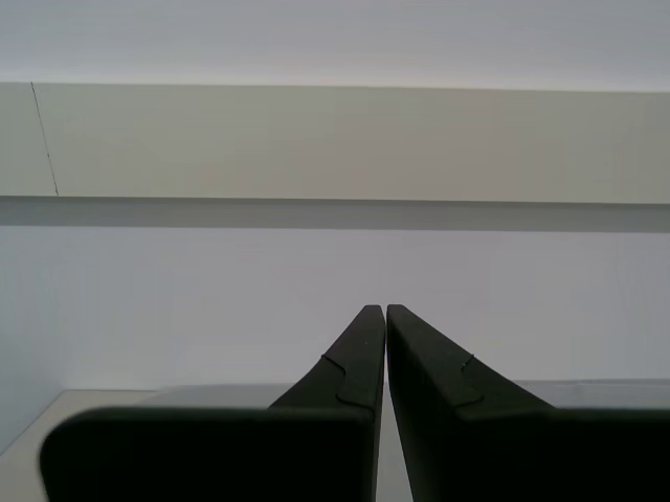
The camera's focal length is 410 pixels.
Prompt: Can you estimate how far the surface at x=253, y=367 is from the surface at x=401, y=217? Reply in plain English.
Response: My estimate is 11.8 in.

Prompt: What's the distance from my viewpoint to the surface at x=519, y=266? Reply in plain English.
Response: 21.5 in or so.

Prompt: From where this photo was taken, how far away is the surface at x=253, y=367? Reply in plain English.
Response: Estimated at 23.2 in.

